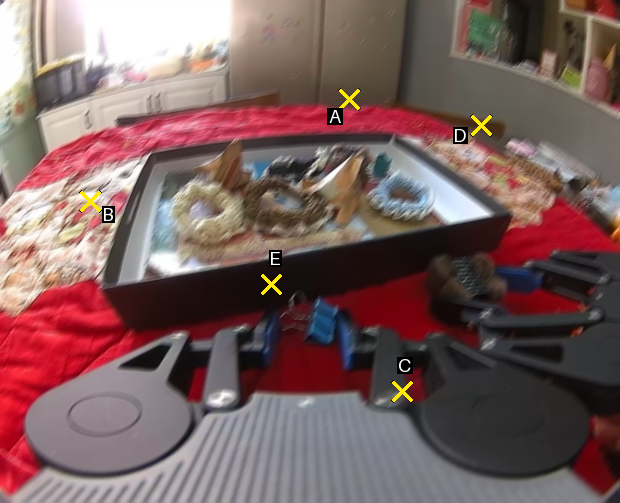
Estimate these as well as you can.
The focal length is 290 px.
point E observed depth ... 166mm
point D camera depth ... 821mm
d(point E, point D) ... 1020mm
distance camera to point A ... 1401mm
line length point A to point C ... 1587mm
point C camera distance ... 63mm
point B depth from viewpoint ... 279mm
